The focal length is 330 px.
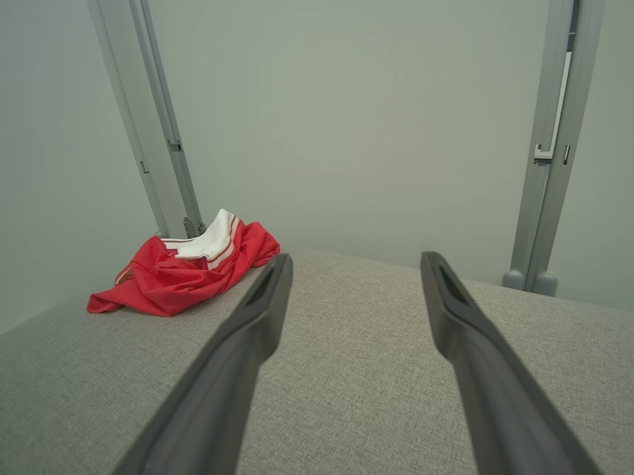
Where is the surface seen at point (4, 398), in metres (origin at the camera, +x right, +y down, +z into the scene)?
(-0.298, 0.154, 0.319)

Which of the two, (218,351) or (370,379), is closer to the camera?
(218,351)

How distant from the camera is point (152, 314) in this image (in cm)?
40.2

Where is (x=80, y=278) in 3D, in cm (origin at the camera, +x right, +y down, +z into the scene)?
(-51.8, 8.9, 74.7)

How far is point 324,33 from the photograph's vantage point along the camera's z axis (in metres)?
0.596

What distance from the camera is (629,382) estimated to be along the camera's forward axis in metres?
0.235

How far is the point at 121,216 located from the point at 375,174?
0.620 m

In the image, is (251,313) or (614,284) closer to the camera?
(251,313)

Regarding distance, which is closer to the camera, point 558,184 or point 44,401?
point 44,401

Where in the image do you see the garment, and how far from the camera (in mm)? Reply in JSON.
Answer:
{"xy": [186, 274], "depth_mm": 407}

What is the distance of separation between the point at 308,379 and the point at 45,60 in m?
0.778

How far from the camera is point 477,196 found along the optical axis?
58.4 centimetres

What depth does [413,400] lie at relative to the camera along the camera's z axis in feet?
0.819

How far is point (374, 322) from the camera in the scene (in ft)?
1.119

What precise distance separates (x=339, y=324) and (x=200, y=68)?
703 mm

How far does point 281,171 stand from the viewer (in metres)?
0.780

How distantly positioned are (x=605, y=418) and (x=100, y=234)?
0.919 metres

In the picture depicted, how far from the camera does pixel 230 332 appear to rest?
7.9 cm
